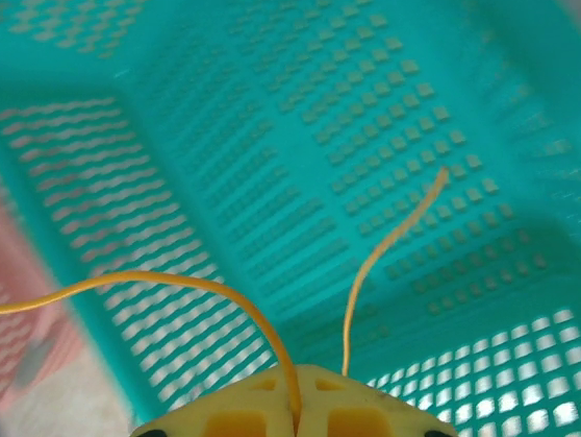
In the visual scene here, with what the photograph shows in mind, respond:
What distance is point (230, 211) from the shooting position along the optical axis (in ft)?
0.958

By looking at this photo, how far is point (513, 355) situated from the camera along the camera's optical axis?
0.618 ft

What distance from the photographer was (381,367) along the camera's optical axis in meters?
0.255

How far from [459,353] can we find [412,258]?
0.057 metres

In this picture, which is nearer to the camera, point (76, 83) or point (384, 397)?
point (384, 397)

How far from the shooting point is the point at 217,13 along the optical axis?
0.265 meters

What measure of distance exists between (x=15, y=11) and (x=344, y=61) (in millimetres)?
197

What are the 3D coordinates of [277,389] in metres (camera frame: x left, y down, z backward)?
(0.003, 0.033, -0.078)

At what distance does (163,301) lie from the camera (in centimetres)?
26.5

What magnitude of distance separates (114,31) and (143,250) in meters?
0.153

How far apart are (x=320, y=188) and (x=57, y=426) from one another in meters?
0.494

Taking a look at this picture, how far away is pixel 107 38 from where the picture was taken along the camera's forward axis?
28.9 centimetres

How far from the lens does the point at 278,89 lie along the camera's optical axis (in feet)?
0.837

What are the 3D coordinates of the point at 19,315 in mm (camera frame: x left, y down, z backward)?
(304, 109, -455)

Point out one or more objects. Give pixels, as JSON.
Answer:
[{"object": "yellow cable", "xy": [184, 278]}]

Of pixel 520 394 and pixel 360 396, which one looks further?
pixel 520 394

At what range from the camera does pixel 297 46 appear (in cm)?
24.4
